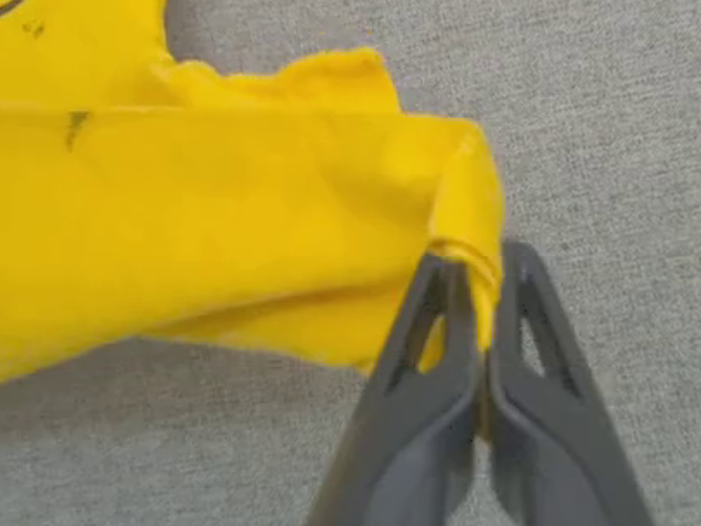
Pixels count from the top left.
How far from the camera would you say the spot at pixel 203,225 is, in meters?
0.141 meters.
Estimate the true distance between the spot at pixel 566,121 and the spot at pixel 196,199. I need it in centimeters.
8.1 centimeters.
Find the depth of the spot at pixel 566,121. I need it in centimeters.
17.6 centimeters.
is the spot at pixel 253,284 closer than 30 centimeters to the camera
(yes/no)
Yes.
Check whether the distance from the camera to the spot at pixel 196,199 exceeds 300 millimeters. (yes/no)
No.
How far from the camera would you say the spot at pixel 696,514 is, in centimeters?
15.3 centimeters.
